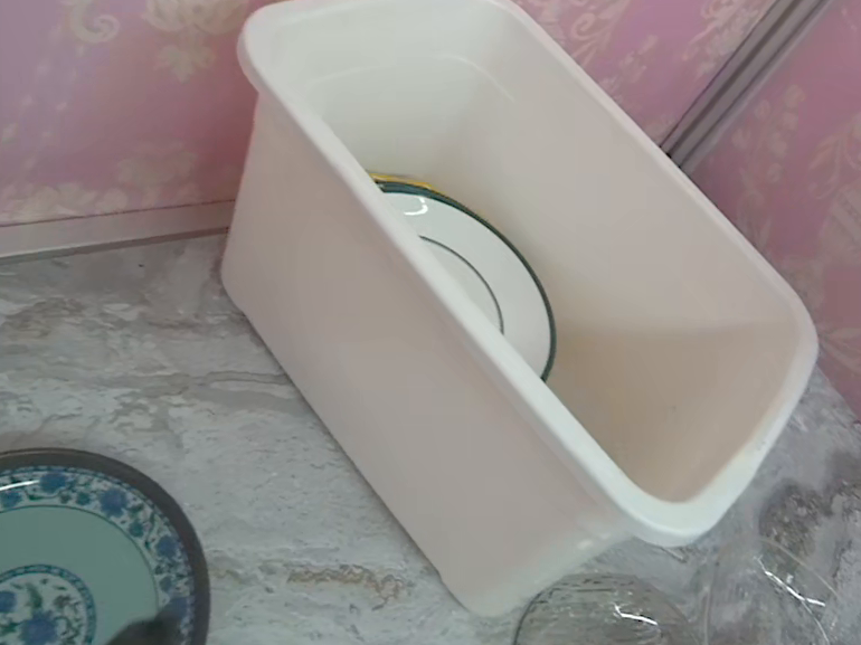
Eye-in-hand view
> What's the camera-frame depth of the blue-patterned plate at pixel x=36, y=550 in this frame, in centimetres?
The blue-patterned plate at pixel x=36, y=550 sits about 35.2 centimetres away.
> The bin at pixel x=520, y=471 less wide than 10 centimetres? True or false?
False.
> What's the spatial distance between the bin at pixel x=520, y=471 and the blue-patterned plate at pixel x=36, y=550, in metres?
Looks like 0.229 metres.
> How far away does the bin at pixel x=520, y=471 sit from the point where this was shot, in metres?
Roughly 0.361 metres.
